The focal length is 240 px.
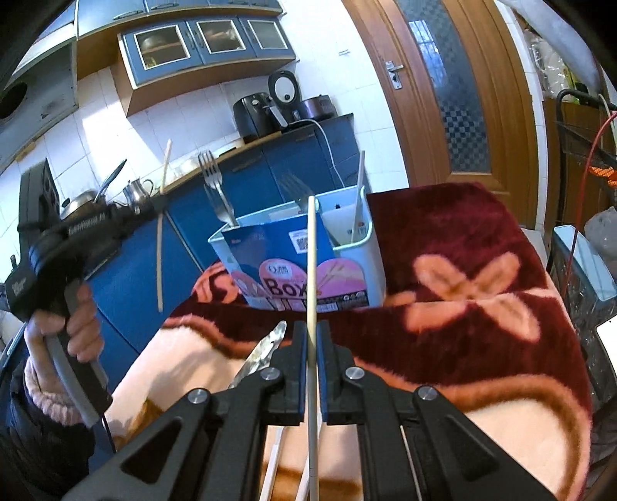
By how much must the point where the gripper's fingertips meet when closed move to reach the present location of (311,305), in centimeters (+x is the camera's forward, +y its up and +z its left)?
(0.2, 1.5, 0.0)

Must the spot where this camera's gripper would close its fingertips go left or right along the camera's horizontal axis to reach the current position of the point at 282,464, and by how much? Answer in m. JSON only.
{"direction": "left", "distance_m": 0.022}

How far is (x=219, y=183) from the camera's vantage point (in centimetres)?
28.7

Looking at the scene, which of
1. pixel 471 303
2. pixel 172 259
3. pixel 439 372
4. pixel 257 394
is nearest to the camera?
pixel 257 394

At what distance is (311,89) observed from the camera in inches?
50.25

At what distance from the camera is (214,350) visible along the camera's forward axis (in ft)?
0.886

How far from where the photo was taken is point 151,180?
89.9cm

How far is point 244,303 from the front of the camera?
360mm

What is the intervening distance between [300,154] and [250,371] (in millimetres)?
1055

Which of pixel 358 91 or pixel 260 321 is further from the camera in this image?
pixel 358 91

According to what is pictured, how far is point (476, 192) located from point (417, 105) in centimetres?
103.1

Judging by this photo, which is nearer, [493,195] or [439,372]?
[439,372]

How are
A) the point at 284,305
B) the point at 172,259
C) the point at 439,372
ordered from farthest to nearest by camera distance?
the point at 172,259, the point at 284,305, the point at 439,372

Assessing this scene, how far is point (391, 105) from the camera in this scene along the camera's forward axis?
3.473 ft

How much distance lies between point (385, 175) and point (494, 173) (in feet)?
2.402

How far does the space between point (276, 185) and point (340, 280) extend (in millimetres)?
848

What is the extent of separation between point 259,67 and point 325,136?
2.302 ft

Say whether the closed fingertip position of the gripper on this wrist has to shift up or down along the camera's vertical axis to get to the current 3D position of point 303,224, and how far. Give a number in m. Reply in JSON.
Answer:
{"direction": "up", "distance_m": 0.074}

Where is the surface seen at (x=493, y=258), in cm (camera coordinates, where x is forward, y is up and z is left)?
(21.9, 1.1, -22.0)

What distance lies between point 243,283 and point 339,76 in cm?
149.7

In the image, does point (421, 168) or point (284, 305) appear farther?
point (421, 168)

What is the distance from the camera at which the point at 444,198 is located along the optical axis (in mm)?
367

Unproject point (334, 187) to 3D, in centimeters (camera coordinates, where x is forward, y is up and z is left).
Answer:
(126.4, 45.0, -14.2)

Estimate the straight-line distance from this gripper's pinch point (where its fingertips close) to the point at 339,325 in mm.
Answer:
113

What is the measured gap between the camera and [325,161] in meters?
1.179

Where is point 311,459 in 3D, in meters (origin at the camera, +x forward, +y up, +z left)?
(0.096, -0.103, -0.001)

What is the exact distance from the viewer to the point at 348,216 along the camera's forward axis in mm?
251
